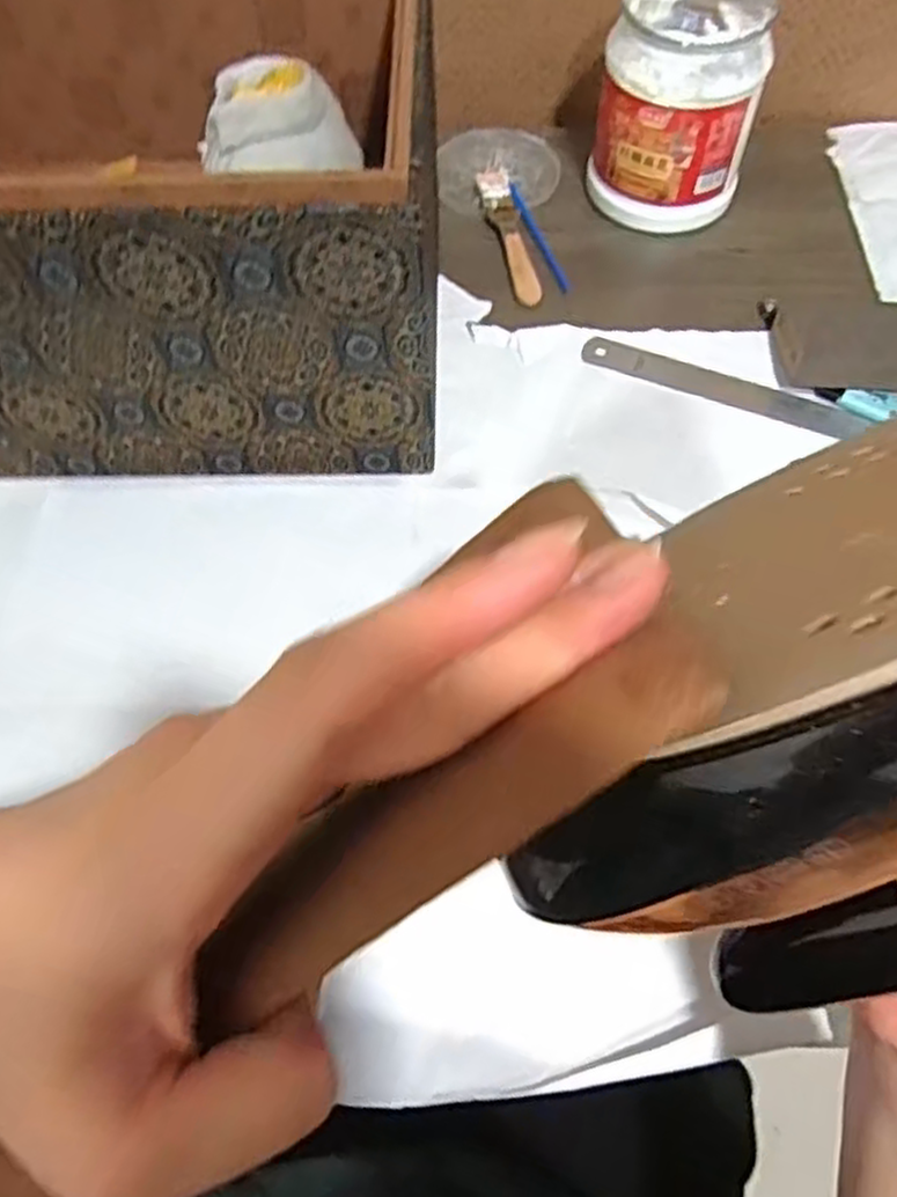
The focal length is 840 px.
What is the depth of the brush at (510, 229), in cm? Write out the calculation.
Edges: (487, 169), (530, 308)
Real size across the line of sight ≈ 11.2 cm
Size in the image = √((530 − 487)² + (308 − 169)²) = 145 px
Distance from the camera = focal length × real size / size in the image = 840 × 11.2 / 145 = 64.9 cm
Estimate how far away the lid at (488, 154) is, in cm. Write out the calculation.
Edges: (437, 171), (560, 171)
Real size across the line of sight ≈ 10.0 cm
Size in the image = 560 − 437 = 123 px
Distance from the camera = focal length × real size / size in the image = 840 × 10.0 / 123 = 68.3 cm
